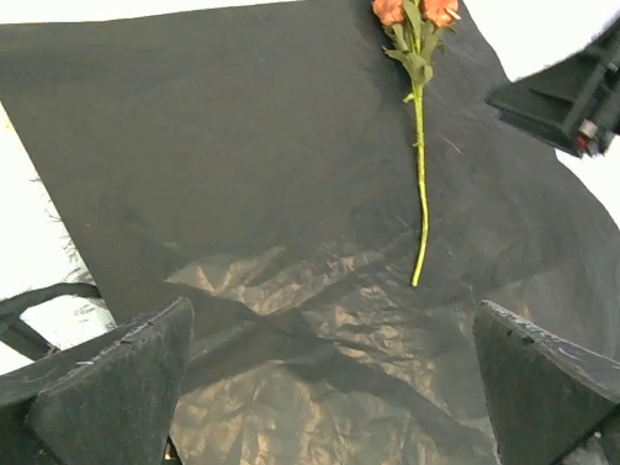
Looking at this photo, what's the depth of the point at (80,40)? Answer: 14.8 in
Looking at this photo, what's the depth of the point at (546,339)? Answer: 4.1 in
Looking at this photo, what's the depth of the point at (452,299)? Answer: 17.6 in
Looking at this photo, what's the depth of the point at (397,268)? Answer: 17.0 in
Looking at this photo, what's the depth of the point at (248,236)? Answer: 14.8 in
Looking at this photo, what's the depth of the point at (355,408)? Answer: 14.4 in
